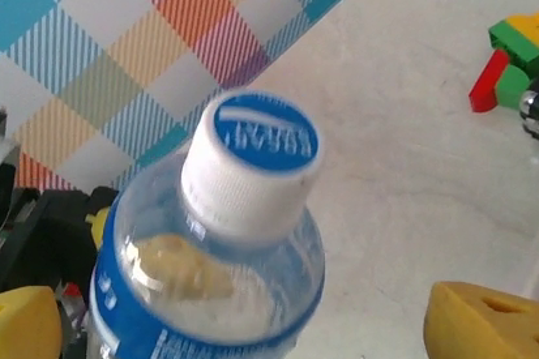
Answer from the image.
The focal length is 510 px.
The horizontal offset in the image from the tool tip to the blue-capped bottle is 0.7 cm to the left.
